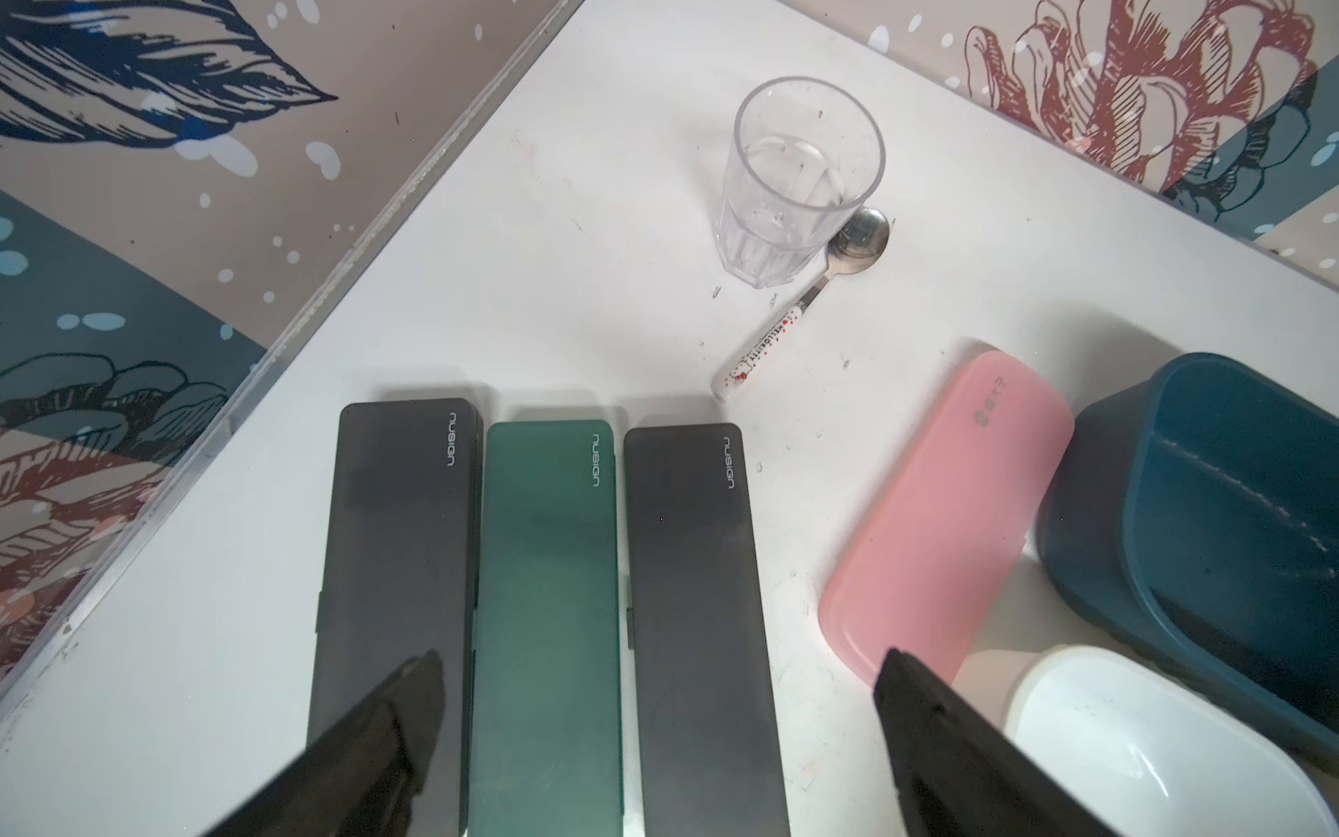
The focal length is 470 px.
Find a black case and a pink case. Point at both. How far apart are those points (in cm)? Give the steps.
Black case: pixel (713, 786), depth ≈ 22.1 cm
Pink case: pixel (927, 565), depth ≈ 27.1 cm
Offset in the image plane ≈ 15.3 cm
Depth offset = 27.1 - 22.1 = 5.0 cm
Distance = sqrt(offset in the image plane^2 + depth offset^2) = sqrt(15.3^2 + 5.0^2) = 16.1 cm
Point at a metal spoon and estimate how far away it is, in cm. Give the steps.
Pixel: (858, 245)
Opposite edges: (721, 399), (883, 216)
Apparent span = sqrt((883 - 721)^2 + (399 - 216)^2) = 244 px
True span ≈ 16.5 cm
Distance from the camera = focal length * true span / apparent span = 470 * 16.5 / 244 = 31.8 cm
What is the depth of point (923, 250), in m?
0.35
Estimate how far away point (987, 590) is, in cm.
27.0
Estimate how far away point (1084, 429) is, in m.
0.30
